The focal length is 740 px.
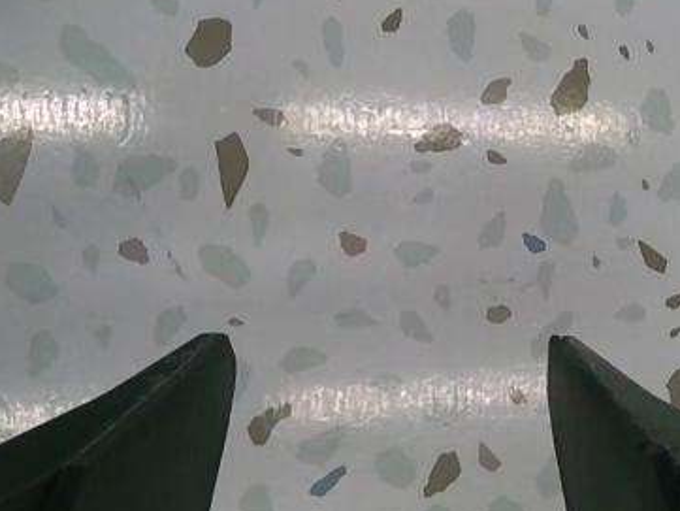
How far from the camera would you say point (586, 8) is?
0.280m

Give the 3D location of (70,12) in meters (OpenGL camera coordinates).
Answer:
(-0.092, 0.084, -0.260)

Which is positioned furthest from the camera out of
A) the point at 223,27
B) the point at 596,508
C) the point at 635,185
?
the point at 635,185

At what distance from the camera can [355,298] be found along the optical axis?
0.284m

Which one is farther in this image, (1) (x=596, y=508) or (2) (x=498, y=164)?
(2) (x=498, y=164)

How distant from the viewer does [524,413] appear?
0.980ft

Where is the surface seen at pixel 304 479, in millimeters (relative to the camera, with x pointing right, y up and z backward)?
(-13, -87, -291)

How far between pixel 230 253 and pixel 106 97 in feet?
0.228

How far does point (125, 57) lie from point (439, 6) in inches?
4.55

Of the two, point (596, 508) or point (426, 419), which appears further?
point (426, 419)

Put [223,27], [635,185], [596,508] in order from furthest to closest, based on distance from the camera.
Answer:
1. [635,185]
2. [223,27]
3. [596,508]

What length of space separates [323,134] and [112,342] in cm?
10.7

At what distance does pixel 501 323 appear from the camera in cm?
29.3

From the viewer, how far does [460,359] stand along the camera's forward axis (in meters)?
0.292

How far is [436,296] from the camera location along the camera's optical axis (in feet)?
0.945

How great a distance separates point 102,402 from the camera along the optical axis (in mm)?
109

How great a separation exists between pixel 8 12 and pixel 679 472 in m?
0.257

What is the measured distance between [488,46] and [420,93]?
1.29 inches

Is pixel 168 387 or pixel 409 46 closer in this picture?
pixel 168 387

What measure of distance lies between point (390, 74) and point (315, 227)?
2.53 inches

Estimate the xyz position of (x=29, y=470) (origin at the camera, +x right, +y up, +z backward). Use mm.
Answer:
(-34, -23, -85)

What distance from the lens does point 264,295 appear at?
11.03 inches

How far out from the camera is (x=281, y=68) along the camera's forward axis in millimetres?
270
